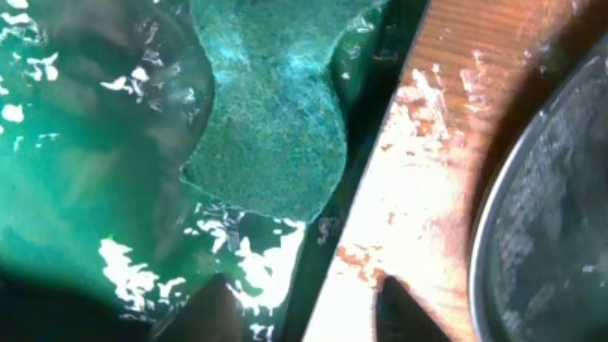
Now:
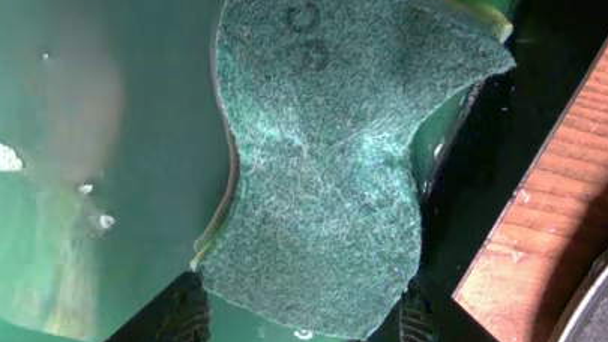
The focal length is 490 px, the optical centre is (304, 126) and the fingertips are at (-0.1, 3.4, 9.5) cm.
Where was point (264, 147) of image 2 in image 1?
[229, 68]
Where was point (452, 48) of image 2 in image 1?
out of view
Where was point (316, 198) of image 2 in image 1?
[260, 103]
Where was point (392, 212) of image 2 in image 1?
[320, 116]
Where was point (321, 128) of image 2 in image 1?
[258, 48]
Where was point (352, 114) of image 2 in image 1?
[279, 37]
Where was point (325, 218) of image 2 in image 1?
[268, 118]
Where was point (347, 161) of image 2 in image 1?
[280, 75]
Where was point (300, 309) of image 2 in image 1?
[258, 197]
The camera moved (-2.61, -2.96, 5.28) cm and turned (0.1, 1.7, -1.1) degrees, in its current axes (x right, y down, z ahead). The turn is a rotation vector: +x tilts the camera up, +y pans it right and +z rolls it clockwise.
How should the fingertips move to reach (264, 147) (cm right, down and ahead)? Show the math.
Match in image 1: (229, 68)
Lens distortion: small
With the camera's turn undone = (229, 68) rotated by (-0.1, -1.7, 1.1) degrees = (215, 67)
Shift in y = 67 − 147 = -80 px
Pixels from centre = 67 − 126 = -59 px
Depth = (focal length × move down − pixels from centre × move ahead) ÷ shift = (490 × (-2.96) − (-59) × 5.28) ÷ (-80) = (-1450.4 − (-311.52)) ÷ (-80) = -1138.88 ÷ (-80) = 14.2 cm
Right of the camera = (x − centre x) × depth ÷ focal length = (264 − 304) × 14.2 ÷ 490 = -1.2 cm
Down from the camera = (y − centre y) × depth ÷ focal length = (147 − 126) × 14.2 ÷ 490 = 0.6 cm
Offset = (right, down, depth) − fingertips = (-1.2, 0.6, 14.2) − (-0.1, 3.4, 9.5) = (-1.1, -2.8, 4.7) cm
Would the fingertips close on that exact spot? no
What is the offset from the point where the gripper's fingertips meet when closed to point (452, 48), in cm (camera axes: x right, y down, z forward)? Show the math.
Match in image 1: out of view, so can't triangulate
Depth by eye ≈ 12.0 cm
Right of the camera = (x − centre x) × depth ÷ focal length = (452 − 304) × 12.0 ÷ 490 = 3.6 cm
Down from the camera = (y − centre y) × depth ÷ focal length = (48 − 126) × 12.0 ÷ 490 = -1.9 cm
Offset = (right, down, depth) − fingertips = (3.6, -1.9, 12.0) − (-0.1, 3.4, 9.5) = (3.7, -5.3, 2.5) cm
Would the fingertips close on that exact spot? no
